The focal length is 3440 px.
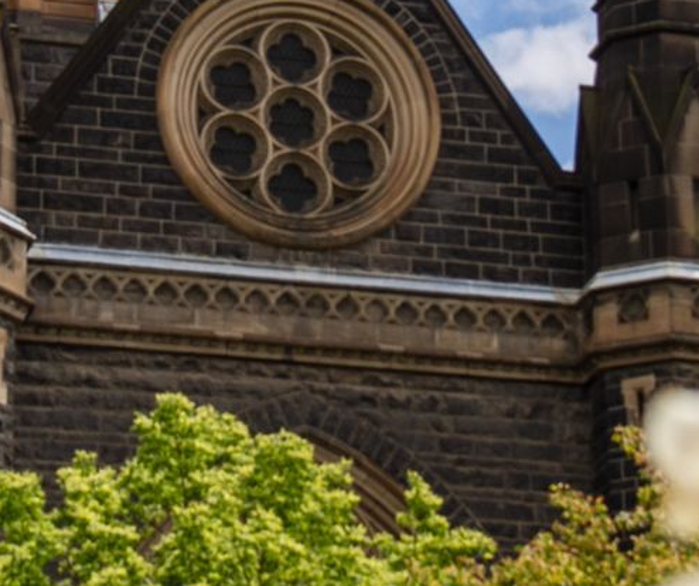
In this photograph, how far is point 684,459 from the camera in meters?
3.07

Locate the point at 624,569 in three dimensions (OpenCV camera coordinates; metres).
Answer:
(2.02, 2.03, 25.32)

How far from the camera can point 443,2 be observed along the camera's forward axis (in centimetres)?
3409

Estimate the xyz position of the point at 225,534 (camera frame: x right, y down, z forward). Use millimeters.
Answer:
(-941, 1832, 26288)

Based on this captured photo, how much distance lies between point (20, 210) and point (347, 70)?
3.77 meters

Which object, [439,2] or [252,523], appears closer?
[252,523]

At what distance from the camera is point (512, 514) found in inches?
1269

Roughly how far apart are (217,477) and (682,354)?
22.5 feet

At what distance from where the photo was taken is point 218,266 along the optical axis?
3213cm

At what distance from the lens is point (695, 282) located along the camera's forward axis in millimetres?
32483

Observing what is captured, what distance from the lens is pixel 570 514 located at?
85.6ft

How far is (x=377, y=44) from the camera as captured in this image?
110 ft

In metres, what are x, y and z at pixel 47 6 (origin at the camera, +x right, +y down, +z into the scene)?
(-4.11, -3.90, 46.81)

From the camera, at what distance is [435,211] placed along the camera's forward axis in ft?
109

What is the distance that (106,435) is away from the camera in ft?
103

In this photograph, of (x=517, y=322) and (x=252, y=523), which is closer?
(x=252, y=523)

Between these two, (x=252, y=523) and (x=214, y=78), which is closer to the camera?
(x=252, y=523)

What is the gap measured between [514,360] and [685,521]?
29.5 metres

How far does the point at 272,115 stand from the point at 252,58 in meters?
0.58

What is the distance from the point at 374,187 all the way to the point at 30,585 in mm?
7762

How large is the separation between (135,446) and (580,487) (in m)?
4.23
